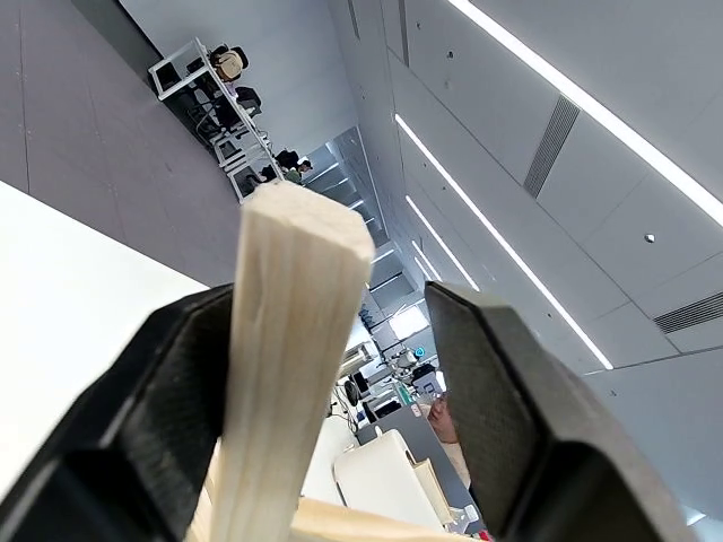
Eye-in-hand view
Euclidean the surface at 680,55–the surface at 221,516 (inches): 96
Distance (the surface at 713,98, the surface at 681,82) (inches): 6
camera-to-surface at 680,55 distance (inches): 62
the surface at 20,374 / the surface at 292,227 distance (inches): 13
greater camera distance (the surface at 292,227, the surface at 221,516): surface at 221,516
viewer distance to the surface at 713,98 (inches): 61
